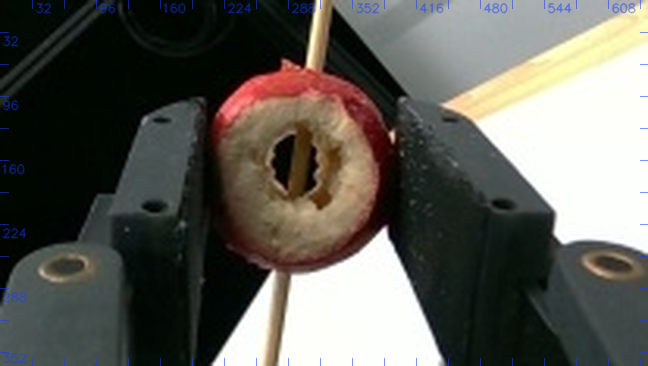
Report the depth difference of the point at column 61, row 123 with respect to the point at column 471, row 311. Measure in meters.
roughly 1.234 m

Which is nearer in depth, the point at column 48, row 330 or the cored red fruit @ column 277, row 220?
the point at column 48, row 330

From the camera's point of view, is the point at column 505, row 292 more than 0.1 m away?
no

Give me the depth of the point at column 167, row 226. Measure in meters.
roughly 0.074 m

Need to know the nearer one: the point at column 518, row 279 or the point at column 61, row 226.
the point at column 518, row 279

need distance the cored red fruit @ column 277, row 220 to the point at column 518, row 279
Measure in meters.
roughly 0.040 m

